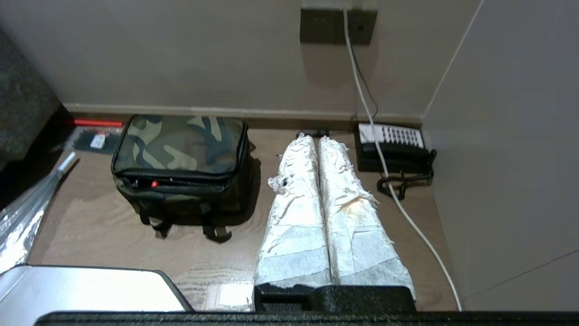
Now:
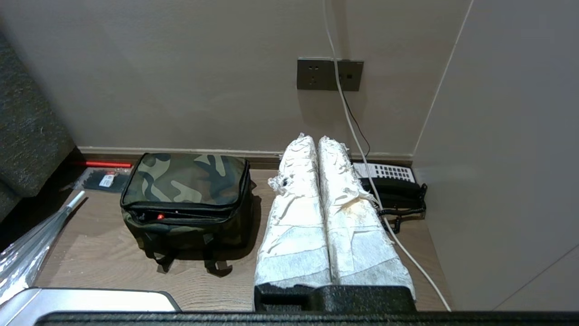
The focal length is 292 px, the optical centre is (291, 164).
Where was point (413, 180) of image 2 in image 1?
[422, 144]
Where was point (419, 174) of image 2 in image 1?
[428, 138]
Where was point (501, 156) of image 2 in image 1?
[527, 129]
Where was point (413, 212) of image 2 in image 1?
[419, 178]
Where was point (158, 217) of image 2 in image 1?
[152, 184]
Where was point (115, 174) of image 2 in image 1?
[106, 134]
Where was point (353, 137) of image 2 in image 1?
[361, 99]
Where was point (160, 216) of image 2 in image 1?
[154, 183]
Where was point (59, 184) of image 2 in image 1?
[48, 145]
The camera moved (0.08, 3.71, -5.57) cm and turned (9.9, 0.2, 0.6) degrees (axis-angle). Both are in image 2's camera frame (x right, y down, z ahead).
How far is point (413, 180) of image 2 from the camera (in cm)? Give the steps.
Match in image 1: (422, 144)
Lens distortion: small
With the camera's turn undone = (422, 144) rotated by (-9.9, -0.2, -0.6) degrees = (421, 193)
Parallax in y = 193 - 180 = 13 px
Pixels from centre = 193 - 164 = 29 px
Depth = (focal length × move down - pixels from centre × move ahead) / parallax = (292 × 3.71 - 29 × (-5.57)) / 13 = (1083.32 - (-161.53)) / 13 = 1244.85 / 13 = 95.8 cm
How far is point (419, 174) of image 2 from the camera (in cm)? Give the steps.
Match in image 1: (428, 138)
Lens distortion: small
With the camera's turn undone = (428, 138) rotated by (-9.9, -0.2, -0.6) degrees = (427, 187)
Parallax in y = 187 - 174 = 13 px
Pixels from centre = 187 - 164 = 23 px
Depth = (focal length × move down - pixels from centre × move ahead) / parallax = (292 × 3.71 - 23 × (-5.57)) / 13 = (1083.32 - (-128.11)) / 13 = 1211.43 / 13 = 93.2 cm
